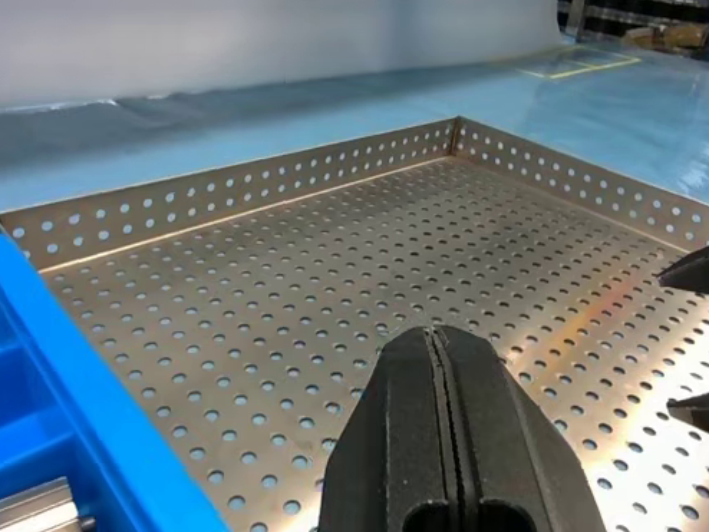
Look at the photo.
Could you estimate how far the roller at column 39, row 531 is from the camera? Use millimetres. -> 169 millimetres
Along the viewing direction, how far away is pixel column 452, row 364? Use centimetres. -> 8.2 centimetres
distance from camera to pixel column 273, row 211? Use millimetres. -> 437 millimetres
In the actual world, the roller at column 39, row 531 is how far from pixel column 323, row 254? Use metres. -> 0.250 metres
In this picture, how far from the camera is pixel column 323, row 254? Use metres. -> 0.392 metres
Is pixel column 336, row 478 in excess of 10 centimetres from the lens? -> no
